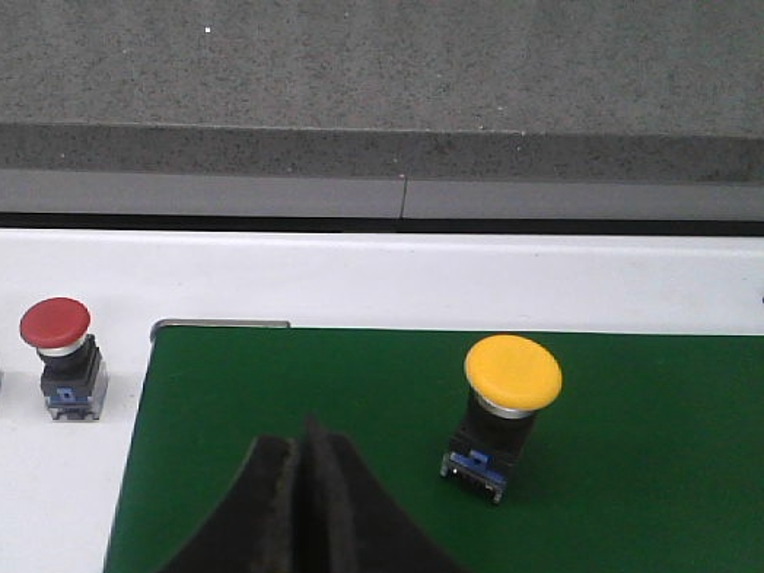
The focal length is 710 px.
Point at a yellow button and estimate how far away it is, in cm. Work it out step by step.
Position in the image: (512, 371)
Opposite edges: (466, 366), (560, 378)
Apparent size = √((560 − 466)² + (378 − 366)²) = 95 px
Physical size ≈ 3.7 cm
Distance from the camera = focal length × physical size ÷ apparent size = 710 × 3.7 ÷ 95 = 27.7 cm
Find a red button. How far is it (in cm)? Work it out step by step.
Position in the image: (56, 321)
Opposite edges: (21, 322), (89, 322)
Apparent size = 89 − 21 = 68 px
Physical size ≈ 3.7 cm
Distance from the camera = focal length × physical size ÷ apparent size = 710 × 3.7 ÷ 68 = 38.6 cm
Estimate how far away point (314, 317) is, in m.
0.508
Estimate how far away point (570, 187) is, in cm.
54.5
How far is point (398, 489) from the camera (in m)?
0.337
